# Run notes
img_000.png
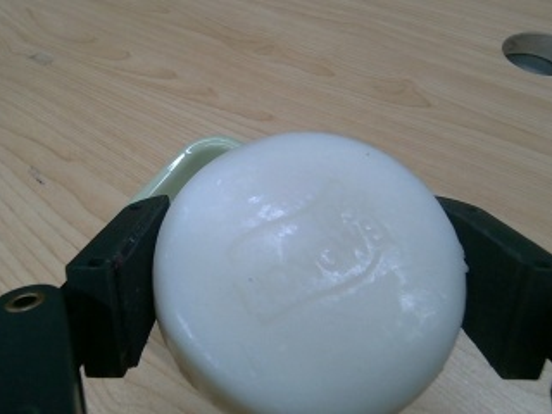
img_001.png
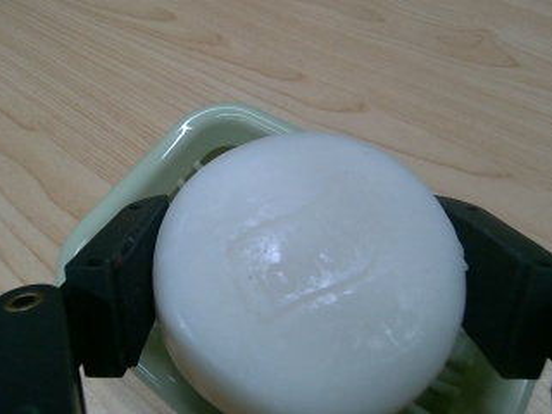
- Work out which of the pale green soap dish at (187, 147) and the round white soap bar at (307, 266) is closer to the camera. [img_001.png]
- the round white soap bar
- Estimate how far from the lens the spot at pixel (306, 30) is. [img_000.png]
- 292 mm
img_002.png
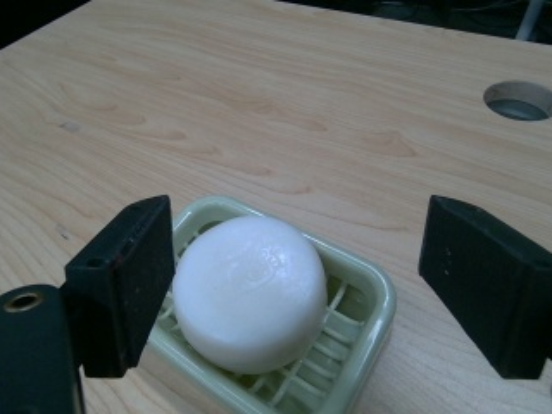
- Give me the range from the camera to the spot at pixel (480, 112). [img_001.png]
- 165 mm
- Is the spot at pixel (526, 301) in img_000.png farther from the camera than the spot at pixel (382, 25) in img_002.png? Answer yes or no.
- no
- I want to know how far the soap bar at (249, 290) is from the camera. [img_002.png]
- 151 mm
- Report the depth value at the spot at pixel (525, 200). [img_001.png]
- 144 mm
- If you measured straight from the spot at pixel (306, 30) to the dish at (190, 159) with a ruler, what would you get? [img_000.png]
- 171 mm
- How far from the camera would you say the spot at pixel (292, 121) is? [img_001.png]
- 167 mm
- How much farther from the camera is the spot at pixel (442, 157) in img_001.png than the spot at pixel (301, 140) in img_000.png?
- 71 mm
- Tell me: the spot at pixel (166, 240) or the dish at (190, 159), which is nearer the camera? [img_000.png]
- the spot at pixel (166, 240)
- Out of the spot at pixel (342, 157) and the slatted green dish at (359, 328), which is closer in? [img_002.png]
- the slatted green dish at (359, 328)
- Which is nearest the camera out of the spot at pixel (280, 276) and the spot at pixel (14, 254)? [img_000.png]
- the spot at pixel (280, 276)
